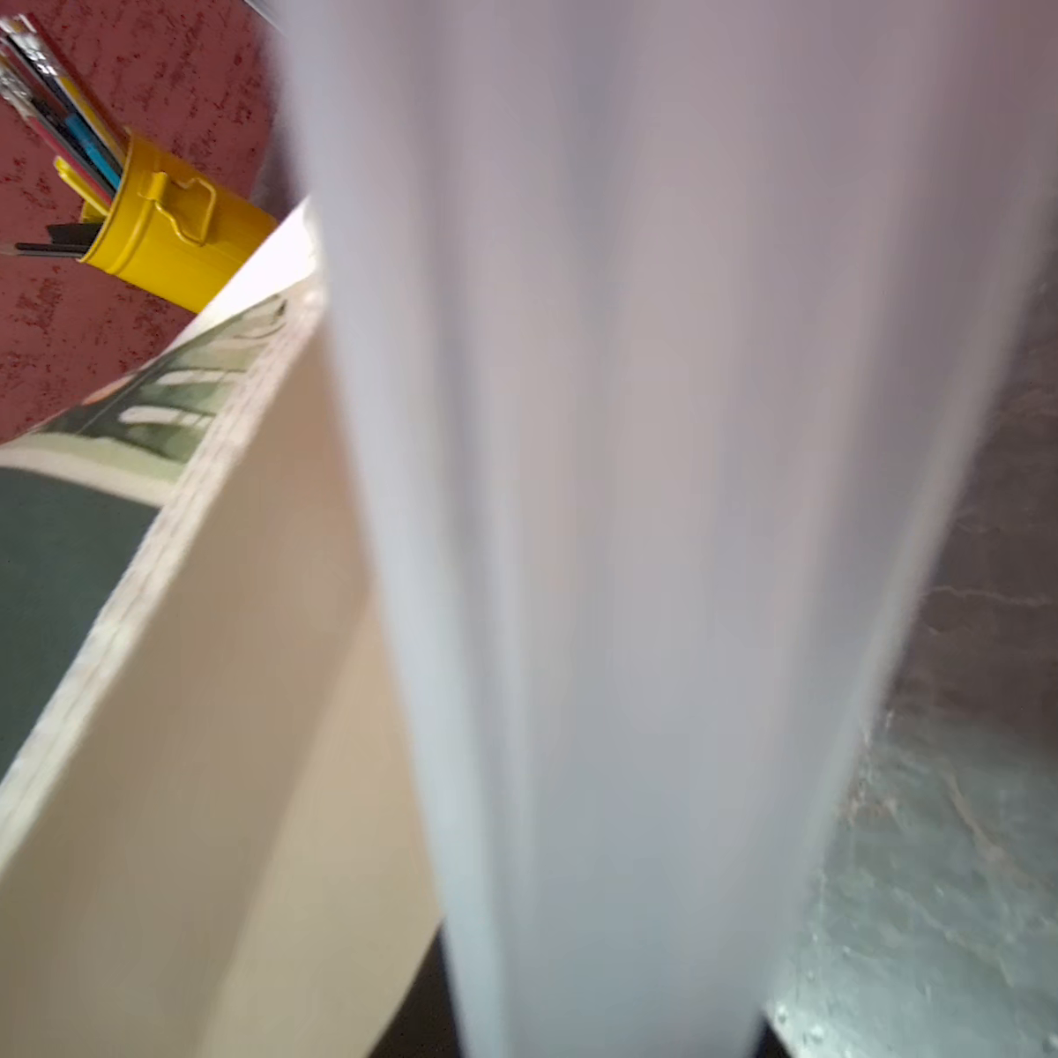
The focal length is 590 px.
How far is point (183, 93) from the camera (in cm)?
54.9
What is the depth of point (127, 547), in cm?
12.1
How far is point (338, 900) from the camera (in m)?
0.131
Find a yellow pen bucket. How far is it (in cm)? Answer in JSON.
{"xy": [180, 233], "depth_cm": 39.4}
